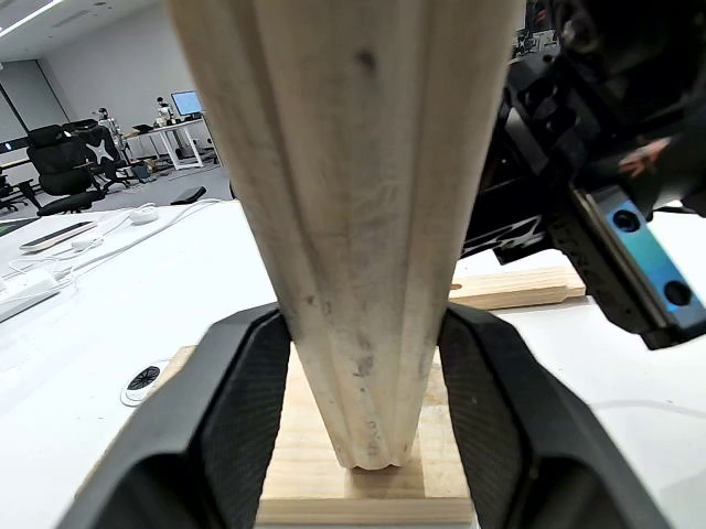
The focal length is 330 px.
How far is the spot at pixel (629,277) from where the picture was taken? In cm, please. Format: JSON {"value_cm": 9.0}
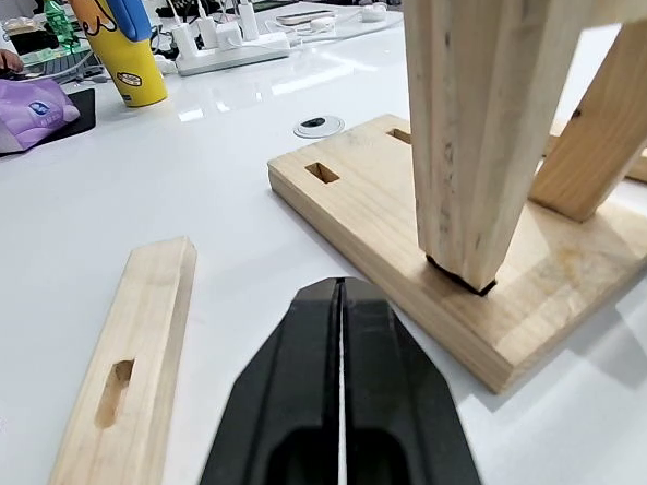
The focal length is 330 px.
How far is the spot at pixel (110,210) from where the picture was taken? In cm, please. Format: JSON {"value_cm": 31.3}
